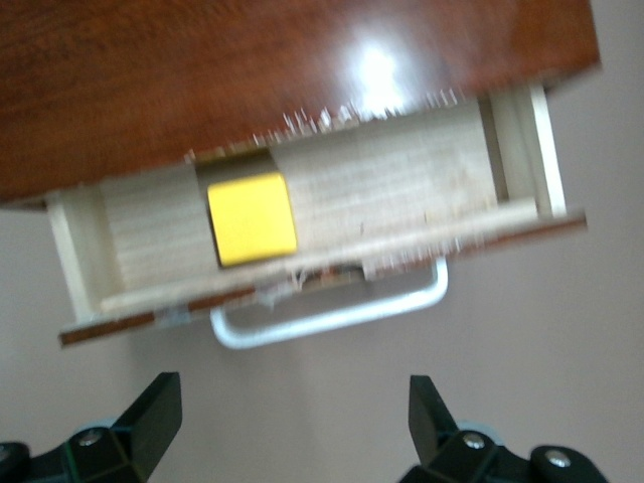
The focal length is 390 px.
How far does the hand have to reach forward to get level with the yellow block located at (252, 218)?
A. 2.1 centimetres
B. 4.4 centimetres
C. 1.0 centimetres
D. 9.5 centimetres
D
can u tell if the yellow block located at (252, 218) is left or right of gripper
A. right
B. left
B
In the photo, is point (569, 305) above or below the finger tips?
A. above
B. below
A
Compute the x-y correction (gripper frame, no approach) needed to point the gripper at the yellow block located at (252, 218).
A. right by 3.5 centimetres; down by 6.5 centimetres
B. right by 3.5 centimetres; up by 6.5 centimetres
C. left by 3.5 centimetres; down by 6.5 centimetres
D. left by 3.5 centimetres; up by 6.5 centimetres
D
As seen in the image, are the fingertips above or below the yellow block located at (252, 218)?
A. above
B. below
B
